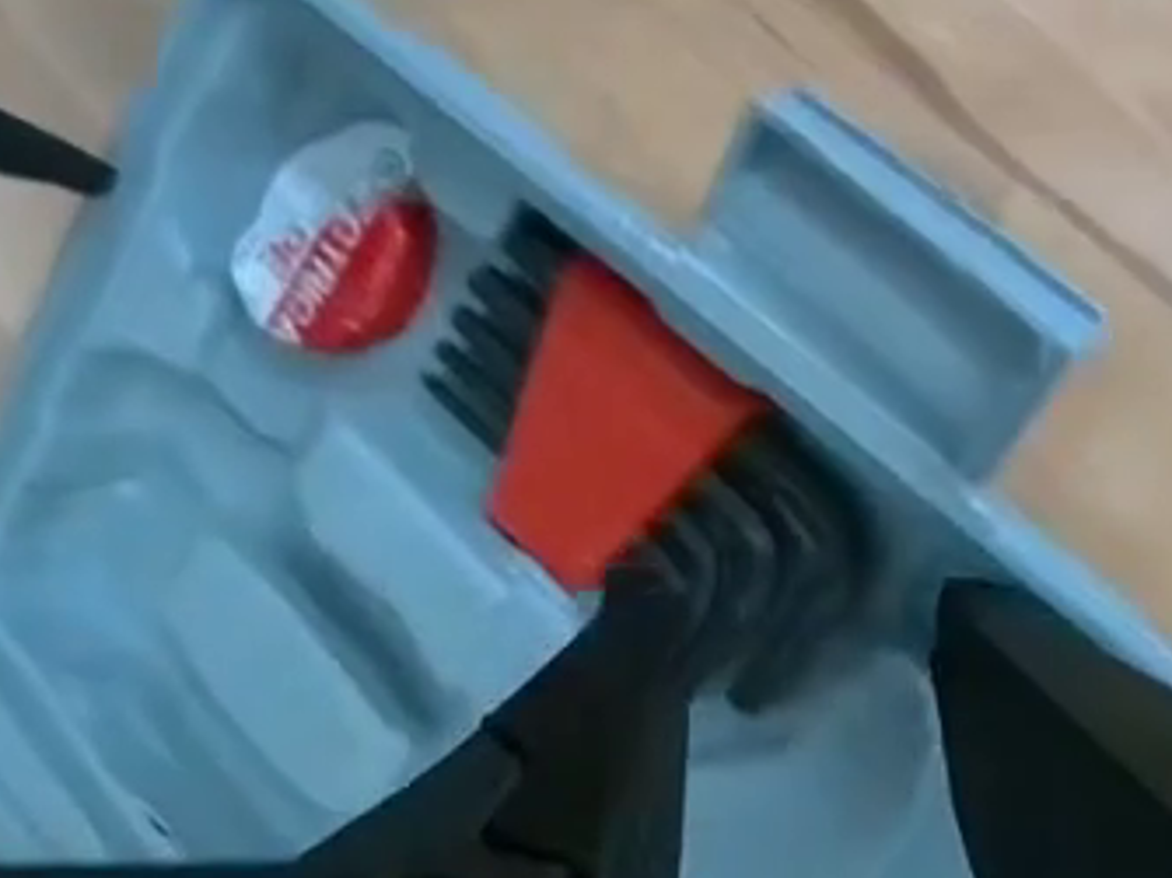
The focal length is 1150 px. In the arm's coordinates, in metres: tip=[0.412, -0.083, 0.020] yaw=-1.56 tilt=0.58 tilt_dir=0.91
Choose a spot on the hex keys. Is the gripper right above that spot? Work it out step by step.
Hex keys: at (750, 557)
Spot straight below the gripper: (906, 604)
Error right in the image ≈ -0.015 m
Error up in the image ≈ 0.006 m
Image right, in the arm's axes = (cos(yaw), sin(yaw)) = (cos(-1.56), sin(-1.56)) = (0.011, -1.000)
Image up, in the arm's axes = (-sin(yaw), cos(yaw)) = (1.000, 0.011)
Move = error right × image right + error up × image up = -0.015 × (0.011, -1.000) + 0.006 × (1.000, 0.011) = (0.006, 0.015) m
New position = tip + move = (0.412, -0.083) + (0.006, 0.015) = (0.418, -0.068) m
Length of the move = √(0.006² + 0.015²) = 0.016 m
Lined up (within 0.02 m)? 0.016 < 0.02, so yes
